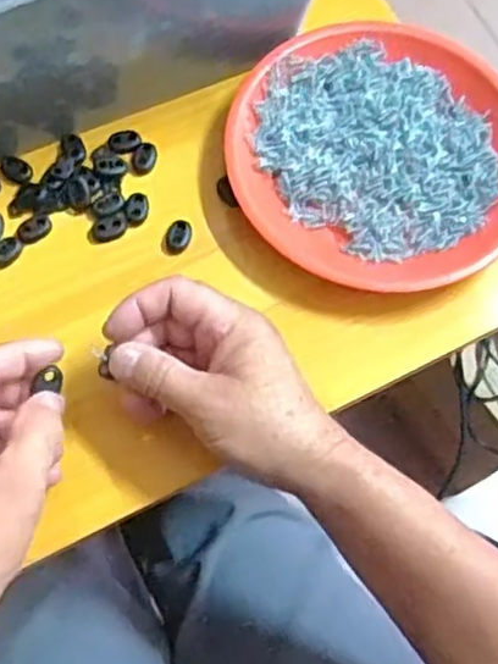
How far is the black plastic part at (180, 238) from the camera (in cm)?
47.6
